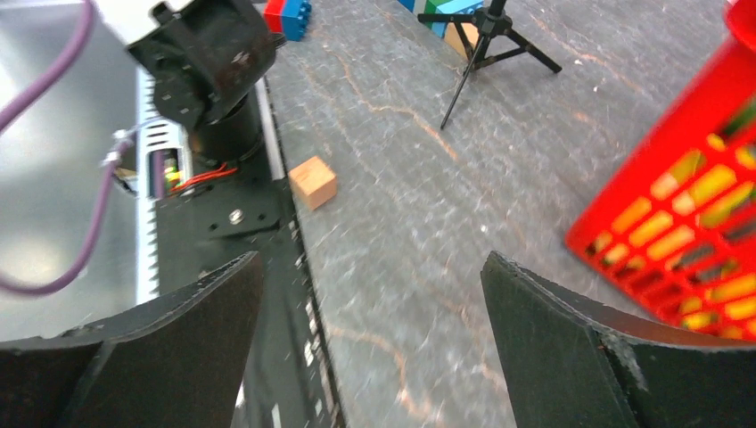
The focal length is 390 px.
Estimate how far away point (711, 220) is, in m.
0.23
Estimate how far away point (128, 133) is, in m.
0.37
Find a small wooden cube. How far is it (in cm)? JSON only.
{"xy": [310, 177], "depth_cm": 32.9}
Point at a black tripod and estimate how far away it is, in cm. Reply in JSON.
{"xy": [489, 18], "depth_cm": 39.8}
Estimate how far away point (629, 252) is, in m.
0.29
